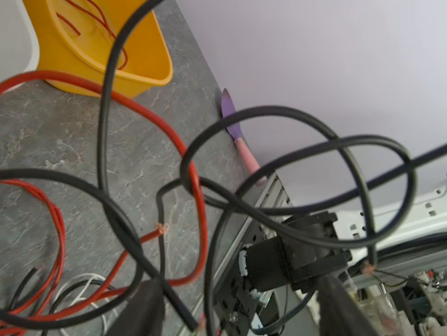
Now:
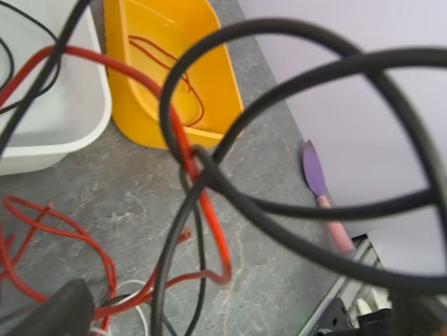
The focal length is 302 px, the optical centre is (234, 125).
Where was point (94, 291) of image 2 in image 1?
[40, 237]
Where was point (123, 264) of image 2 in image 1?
[66, 209]
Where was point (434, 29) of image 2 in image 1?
out of view
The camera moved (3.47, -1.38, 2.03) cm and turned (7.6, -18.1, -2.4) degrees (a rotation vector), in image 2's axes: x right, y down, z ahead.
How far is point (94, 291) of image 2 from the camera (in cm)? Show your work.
Match in image 1: (40, 237)
Lens distortion: small, but non-square pixels can throw off triangulation
Depth by eye ≈ 24.1 cm
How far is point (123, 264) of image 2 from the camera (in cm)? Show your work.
Match in image 1: (66, 209)
Lens distortion: small, but non-square pixels can throw off triangulation
Depth by eye ≈ 26.8 cm
